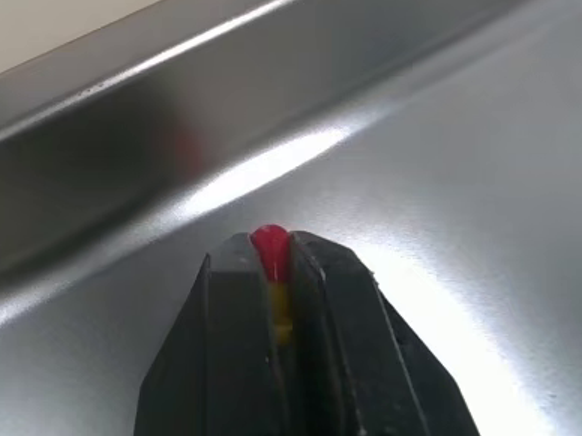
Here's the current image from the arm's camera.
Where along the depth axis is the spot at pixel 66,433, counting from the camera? Approximately 9.2 cm.
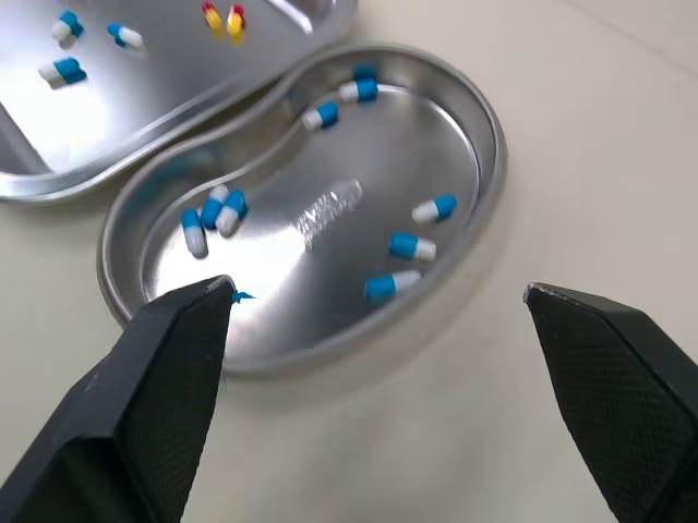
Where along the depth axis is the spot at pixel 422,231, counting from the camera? Approximately 18.7 cm.
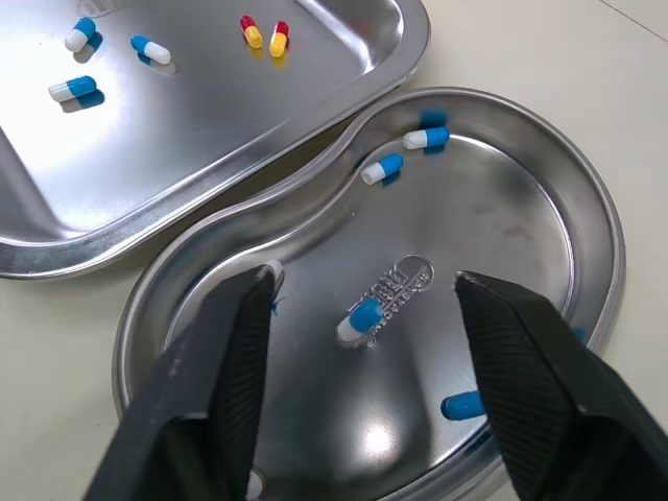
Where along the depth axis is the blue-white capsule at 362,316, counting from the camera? Approximately 14.5 cm.
